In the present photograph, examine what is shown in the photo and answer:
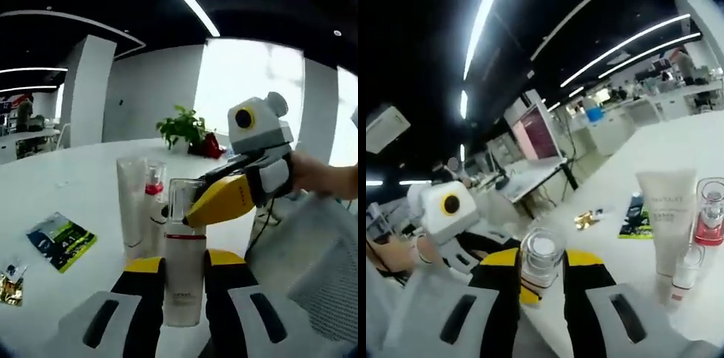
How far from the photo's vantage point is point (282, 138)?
0.460ft

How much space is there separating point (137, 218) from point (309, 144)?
2590mm

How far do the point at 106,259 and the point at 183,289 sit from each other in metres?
0.217

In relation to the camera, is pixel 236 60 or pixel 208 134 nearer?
pixel 208 134

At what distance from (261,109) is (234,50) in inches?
111.49

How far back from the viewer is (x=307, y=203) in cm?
21.7

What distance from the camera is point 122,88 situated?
298.2cm

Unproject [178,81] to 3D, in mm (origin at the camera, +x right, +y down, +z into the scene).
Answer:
(-13, -1742, 2452)

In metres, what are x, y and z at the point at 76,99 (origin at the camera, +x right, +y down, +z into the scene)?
(-1.777, -1.379, 2.075)

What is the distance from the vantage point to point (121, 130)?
10.626ft

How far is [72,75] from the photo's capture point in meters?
1.894

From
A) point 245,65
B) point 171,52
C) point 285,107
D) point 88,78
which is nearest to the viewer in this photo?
point 285,107

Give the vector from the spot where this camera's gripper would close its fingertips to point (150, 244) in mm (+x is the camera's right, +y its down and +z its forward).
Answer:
(-51, 69, 146)

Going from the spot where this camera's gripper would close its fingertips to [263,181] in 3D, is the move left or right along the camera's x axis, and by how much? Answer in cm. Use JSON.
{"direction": "right", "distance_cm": 6.7}

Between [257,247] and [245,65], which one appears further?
[245,65]

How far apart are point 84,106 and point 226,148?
2534mm

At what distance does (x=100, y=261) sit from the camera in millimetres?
234

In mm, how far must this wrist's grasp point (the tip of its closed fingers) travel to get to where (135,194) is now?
119

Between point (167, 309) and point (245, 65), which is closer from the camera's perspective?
point (167, 309)

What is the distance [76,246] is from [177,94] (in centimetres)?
281.8

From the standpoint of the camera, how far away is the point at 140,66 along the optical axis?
2.661 meters

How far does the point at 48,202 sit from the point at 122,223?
31.6 cm

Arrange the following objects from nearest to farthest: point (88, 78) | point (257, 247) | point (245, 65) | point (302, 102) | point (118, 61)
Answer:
point (257, 247) < point (302, 102) < point (245, 65) < point (88, 78) < point (118, 61)

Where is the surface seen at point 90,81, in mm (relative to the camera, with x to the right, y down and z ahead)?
(-1613, -1764, 2137)

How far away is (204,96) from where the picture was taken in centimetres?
235.2

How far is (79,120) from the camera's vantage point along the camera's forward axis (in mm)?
2282

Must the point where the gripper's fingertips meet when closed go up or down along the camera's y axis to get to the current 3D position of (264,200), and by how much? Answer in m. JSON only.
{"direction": "up", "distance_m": 0.033}
